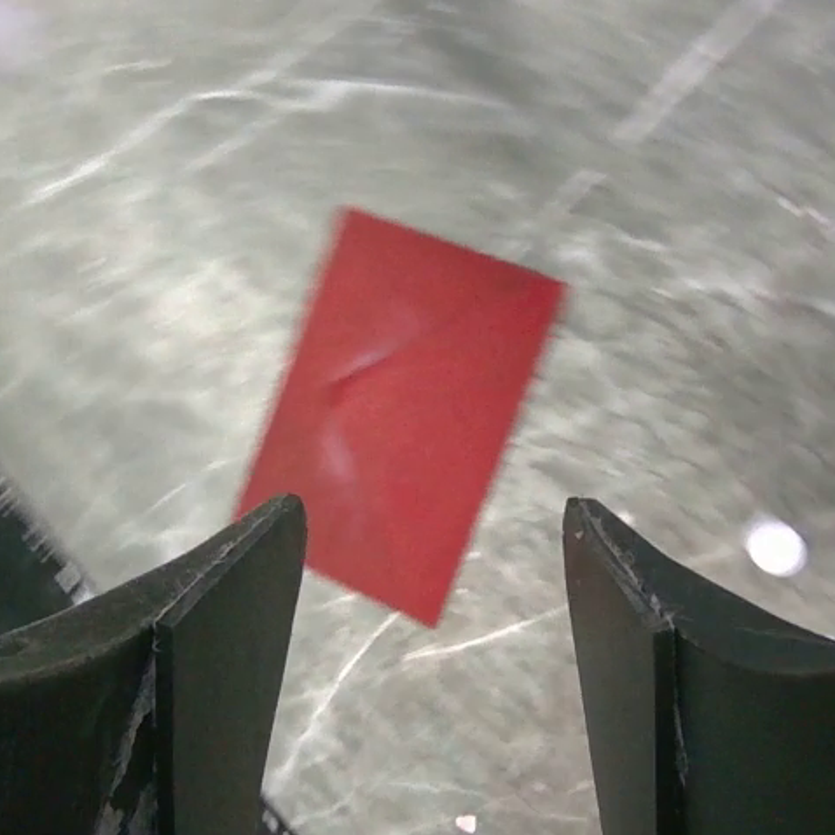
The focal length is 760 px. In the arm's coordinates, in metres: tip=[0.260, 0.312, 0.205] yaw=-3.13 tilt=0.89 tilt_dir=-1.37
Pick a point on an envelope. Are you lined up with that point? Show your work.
Envelope: at (427, 324)
Where the gripper would land if lowered vertically: (556, 458)
Gap right in the image ≈ -0.056 m
Gap up in the image ≈ 0.061 m
Image right, in the arm's axes = (cos(yaw), sin(yaw)) = (cos(-3.13), sin(-3.13)) = (-1.000, -0.012)
Image up, in the arm's axes = (-sin(yaw), cos(yaw)) = (0.012, -1.000)
Move = gap right × image right + gap up × image up = -0.056 × (-1.000, -0.012) + 0.061 × (0.012, -1.000) = (0.057, -0.060) m
Target = tip + move = (0.260, 0.312) + (0.057, -0.060) = (0.317, 0.252) m
Length of the move = √(0.057² + (-0.060)²) = 0.083 m
Lined up (within 0.02 m)? 0.083 ≥ 0.02, so no
